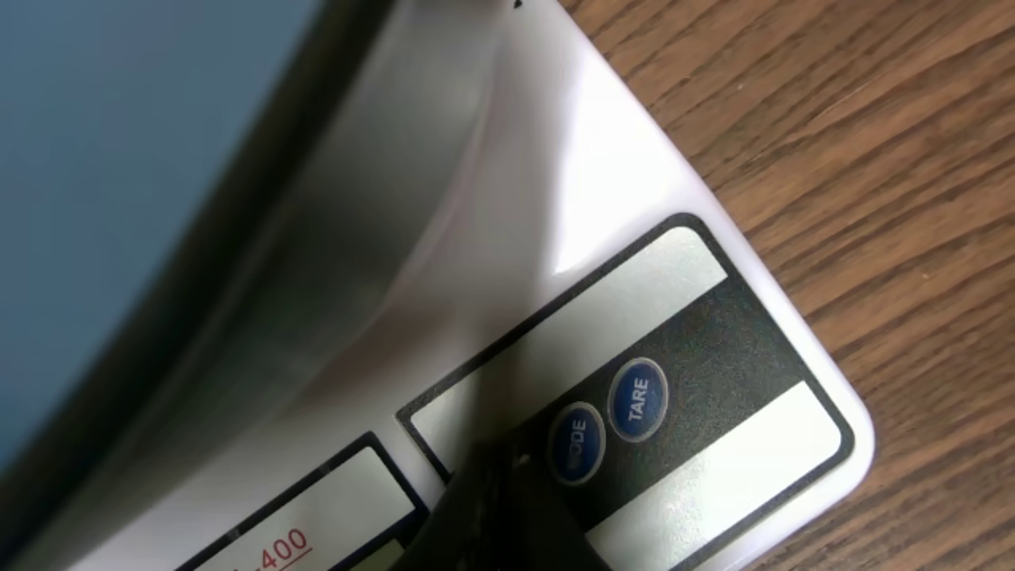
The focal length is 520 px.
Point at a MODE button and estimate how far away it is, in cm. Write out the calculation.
Pixel: (578, 441)
Edge pixels: (577, 403), (577, 484)
Size in the image = 484 - 403 = 81 px
Physical size ~ 1.5 cm
Depth = focal length * physical size / size in the image = 520 * 1.5 / 81 = 9.6 cm
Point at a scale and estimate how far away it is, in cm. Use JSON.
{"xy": [636, 286], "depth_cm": 9.6}
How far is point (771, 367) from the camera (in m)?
0.095
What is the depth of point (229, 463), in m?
0.100
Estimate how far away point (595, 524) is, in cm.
9.7
